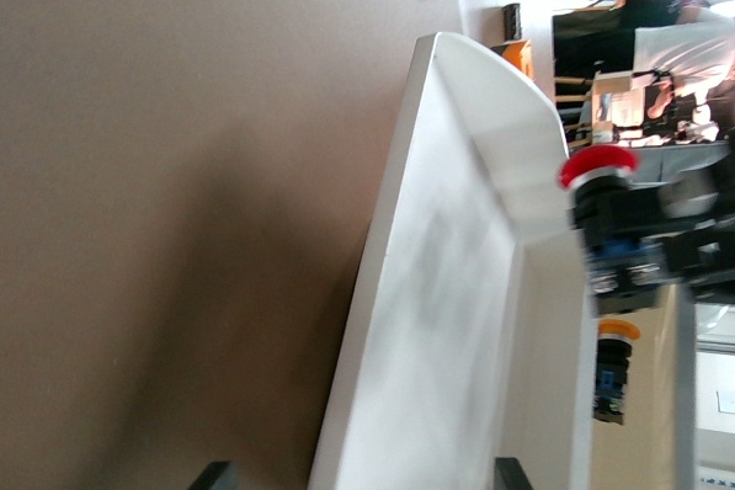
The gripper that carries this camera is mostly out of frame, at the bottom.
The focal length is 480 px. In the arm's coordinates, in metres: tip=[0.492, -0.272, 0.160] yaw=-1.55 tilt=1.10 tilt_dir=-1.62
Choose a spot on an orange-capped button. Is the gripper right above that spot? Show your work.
Orange-capped button: pixel (612, 362)
Spot straight below the gripper: (80, 399)
Gap right in the picture ≈ 0.271 m
Gap up in the picture ≈ -0.029 m (measured parallel to the ground, though from here the point appears above the landing spot)
Picture right, in the arm's axes = (cos(yaw), sin(yaw)) = (cos(-1.55), sin(-1.55)) = (0.021, -1.000)
Picture up, in the arm's axes = (-sin(yaw), cos(yaw)) = (1.000, 0.021)
Move = gap right × picture right + gap up × picture up = 0.271 × (0.021, -1.000) + (-0.029) × (1.000, 0.021) = (-0.023, -0.272) m
Target = tip + move = (0.492, -0.272) + (-0.023, -0.272) = (0.469, -0.544) m
Distance to move = √((-0.023)² + (-0.272)²) = 0.273 m
Lined up (within 0.02 m)? 0.273 ≥ 0.02, so no
